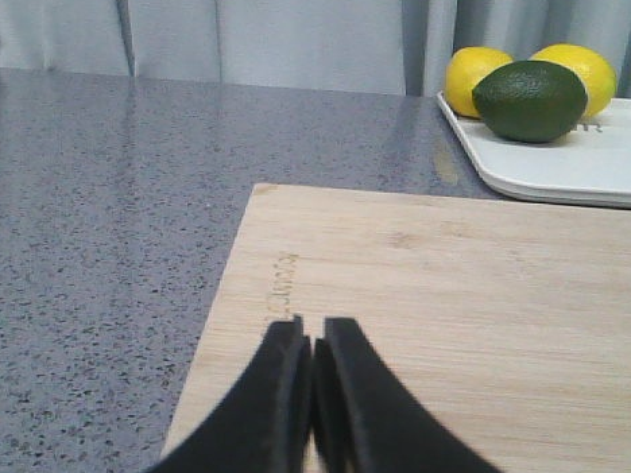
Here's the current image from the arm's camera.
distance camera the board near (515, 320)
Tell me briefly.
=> It's roughly 268 mm from the lens.
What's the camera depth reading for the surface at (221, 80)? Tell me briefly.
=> 679 mm from the camera.
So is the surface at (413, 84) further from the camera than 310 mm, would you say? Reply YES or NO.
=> YES
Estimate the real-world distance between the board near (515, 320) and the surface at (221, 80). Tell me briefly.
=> Estimated: 489 mm.
